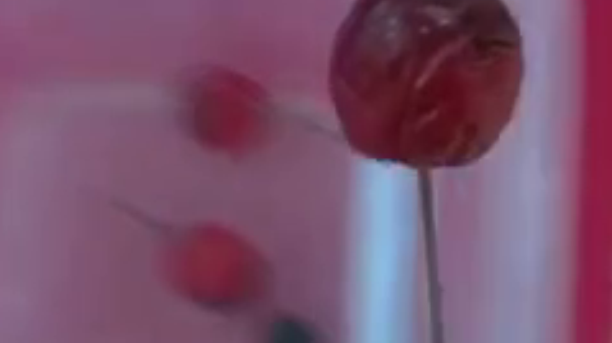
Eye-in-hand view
Discarding the one that sits higher in the picture, which of the red cherry seen at x=216, y=262 or the wrinkled dark red fruit seen at x=426, y=44 is kept?
(A) the red cherry
(B) the wrinkled dark red fruit
Answer:
A
On a centred gripper, which side is a bumper pad against the wrinkled dark red fruit seen at x=426, y=44 least needed, left or right?
(A) right
(B) left
Answer:
B
